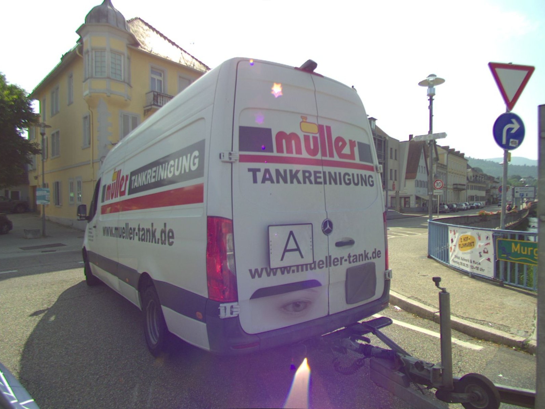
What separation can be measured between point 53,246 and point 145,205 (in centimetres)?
1400

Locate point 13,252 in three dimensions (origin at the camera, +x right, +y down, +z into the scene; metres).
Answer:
(-10.35, 1.84, 13.44)

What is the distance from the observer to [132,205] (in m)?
3.96

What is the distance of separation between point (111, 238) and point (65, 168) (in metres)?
21.9

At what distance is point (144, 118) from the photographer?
13.0 feet

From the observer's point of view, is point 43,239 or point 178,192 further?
point 43,239

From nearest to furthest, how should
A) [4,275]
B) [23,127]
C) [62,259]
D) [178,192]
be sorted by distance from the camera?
[178,192] → [4,275] → [62,259] → [23,127]

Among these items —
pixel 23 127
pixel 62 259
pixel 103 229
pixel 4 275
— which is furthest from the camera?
pixel 23 127

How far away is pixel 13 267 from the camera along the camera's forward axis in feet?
29.9

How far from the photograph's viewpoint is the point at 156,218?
10.4 ft

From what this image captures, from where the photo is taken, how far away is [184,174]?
2.79m

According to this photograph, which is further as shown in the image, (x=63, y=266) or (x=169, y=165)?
(x=63, y=266)

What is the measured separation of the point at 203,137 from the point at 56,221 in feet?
89.5

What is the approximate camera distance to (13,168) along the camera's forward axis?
791 inches

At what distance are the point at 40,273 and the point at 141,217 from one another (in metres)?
6.13

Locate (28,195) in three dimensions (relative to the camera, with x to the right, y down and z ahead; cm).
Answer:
(-2693, -93, 3708)

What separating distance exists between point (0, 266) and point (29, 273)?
2.33m

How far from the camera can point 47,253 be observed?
487 inches

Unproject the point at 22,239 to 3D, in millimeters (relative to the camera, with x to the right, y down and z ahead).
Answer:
(-12166, 1655, 16330)

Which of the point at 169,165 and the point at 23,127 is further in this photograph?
the point at 23,127

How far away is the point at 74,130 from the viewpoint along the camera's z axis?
21.5 meters

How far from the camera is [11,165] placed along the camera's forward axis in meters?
20.0

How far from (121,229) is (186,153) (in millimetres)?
2052
